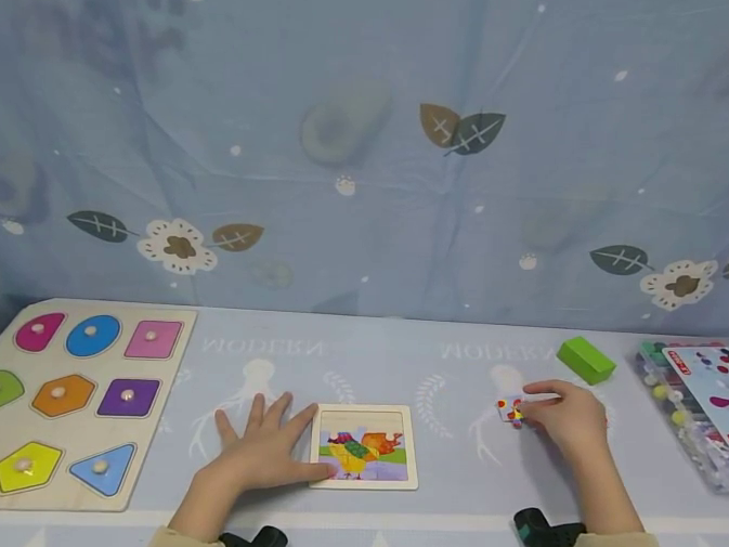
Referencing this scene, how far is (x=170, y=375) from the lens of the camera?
0.586 metres

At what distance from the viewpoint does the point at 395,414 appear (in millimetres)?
565

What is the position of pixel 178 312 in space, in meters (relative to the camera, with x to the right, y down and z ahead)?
(-0.248, 0.058, 0.676)

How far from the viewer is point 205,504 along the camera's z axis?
1.292 ft

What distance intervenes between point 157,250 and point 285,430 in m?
0.304

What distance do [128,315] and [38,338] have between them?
107 millimetres

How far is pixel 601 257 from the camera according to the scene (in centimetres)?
63.4

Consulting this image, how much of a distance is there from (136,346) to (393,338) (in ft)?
1.068

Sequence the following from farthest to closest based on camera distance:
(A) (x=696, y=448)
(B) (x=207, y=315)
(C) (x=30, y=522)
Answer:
(B) (x=207, y=315), (A) (x=696, y=448), (C) (x=30, y=522)

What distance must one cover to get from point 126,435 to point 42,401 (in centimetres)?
11.4

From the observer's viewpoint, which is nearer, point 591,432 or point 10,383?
point 591,432

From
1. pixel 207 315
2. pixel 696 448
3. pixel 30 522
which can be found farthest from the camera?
pixel 207 315

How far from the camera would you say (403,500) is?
479 millimetres

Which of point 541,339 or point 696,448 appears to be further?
point 541,339

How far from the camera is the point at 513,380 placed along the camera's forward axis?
62.0 cm

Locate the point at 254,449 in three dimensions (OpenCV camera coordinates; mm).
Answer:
(-99, 176, 444)

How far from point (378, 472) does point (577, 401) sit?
0.704 ft

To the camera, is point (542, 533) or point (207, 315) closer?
point (542, 533)

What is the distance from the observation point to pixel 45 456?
0.484 metres

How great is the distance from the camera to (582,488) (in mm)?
440

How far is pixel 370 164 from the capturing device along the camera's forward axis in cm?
55.3

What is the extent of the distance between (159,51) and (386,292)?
0.383 metres

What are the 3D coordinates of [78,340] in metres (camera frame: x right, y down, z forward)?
(-0.354, 0.092, 0.619)
